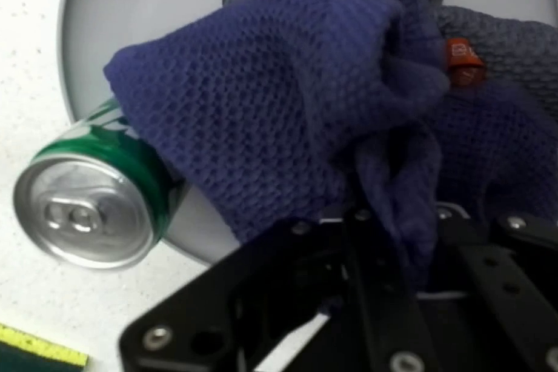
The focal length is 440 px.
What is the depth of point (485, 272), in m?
0.09
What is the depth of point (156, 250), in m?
0.31
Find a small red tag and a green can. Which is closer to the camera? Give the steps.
Small red tag: at (466, 65), depth ≈ 20.6 cm
Green can: at (100, 191), depth ≈ 16.0 cm
Depths: 16.0 < 20.6
Closer: green can
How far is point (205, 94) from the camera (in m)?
0.14
